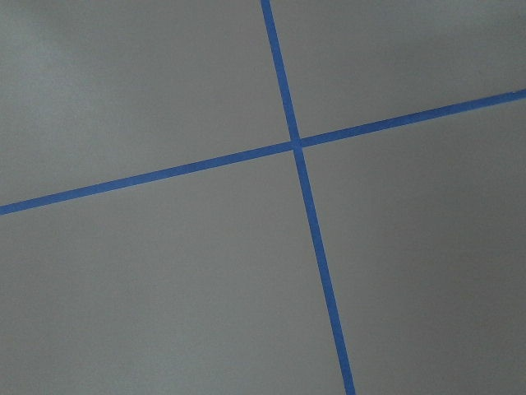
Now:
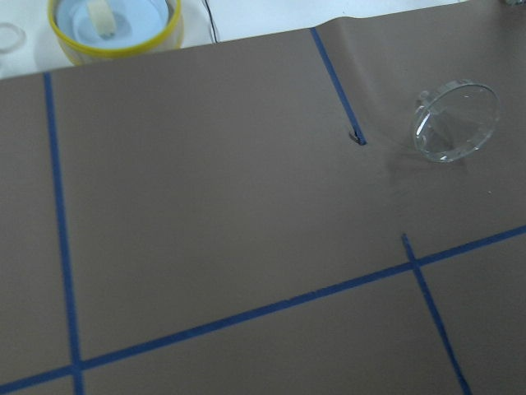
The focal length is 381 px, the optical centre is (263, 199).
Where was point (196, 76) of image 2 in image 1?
out of view
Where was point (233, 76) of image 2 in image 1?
out of view
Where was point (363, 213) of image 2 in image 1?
out of view
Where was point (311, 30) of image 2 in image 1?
out of view
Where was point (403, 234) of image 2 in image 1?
out of view
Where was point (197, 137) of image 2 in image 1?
out of view
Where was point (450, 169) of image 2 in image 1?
out of view
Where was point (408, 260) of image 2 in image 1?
out of view
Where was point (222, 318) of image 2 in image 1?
[435, 106]
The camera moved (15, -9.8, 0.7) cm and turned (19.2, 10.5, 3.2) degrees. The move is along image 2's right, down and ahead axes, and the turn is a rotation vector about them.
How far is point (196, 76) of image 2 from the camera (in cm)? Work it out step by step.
In image 1: out of view, so can't triangulate
Depth ≈ 54.9 cm
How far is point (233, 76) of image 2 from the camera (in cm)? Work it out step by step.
In image 1: out of view, so can't triangulate
Depth ≈ 55.6 cm
